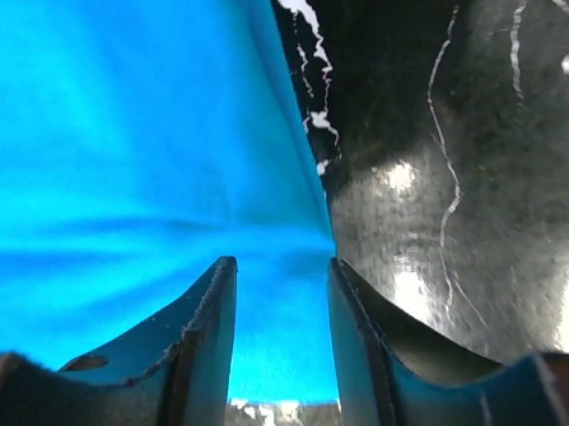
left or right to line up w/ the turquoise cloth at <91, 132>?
Left
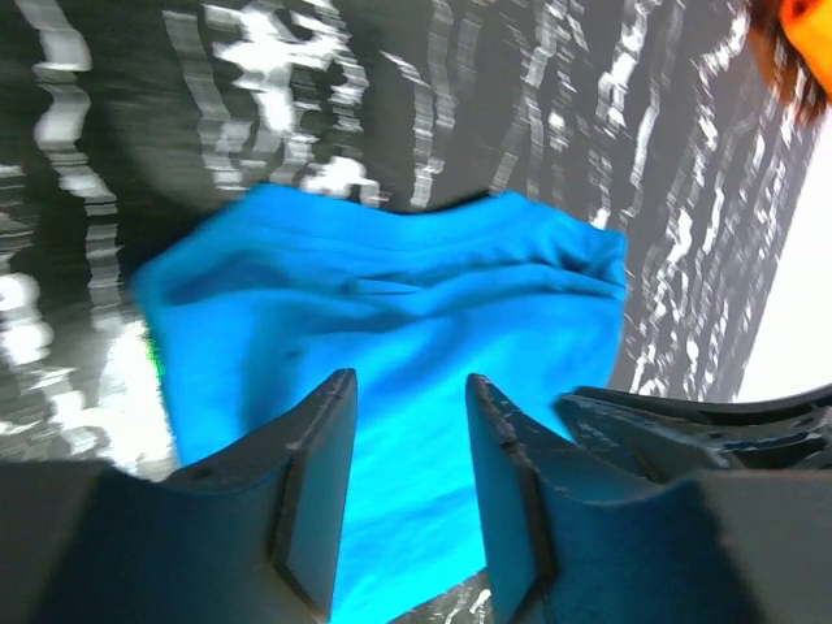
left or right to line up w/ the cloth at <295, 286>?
Left
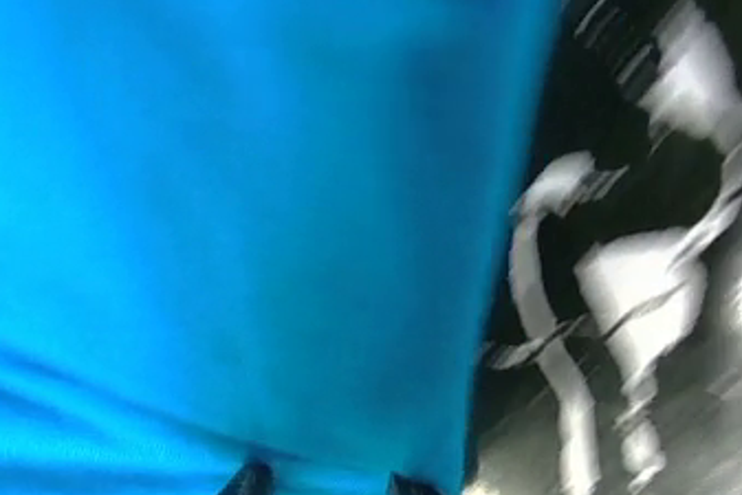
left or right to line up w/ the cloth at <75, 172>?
Left
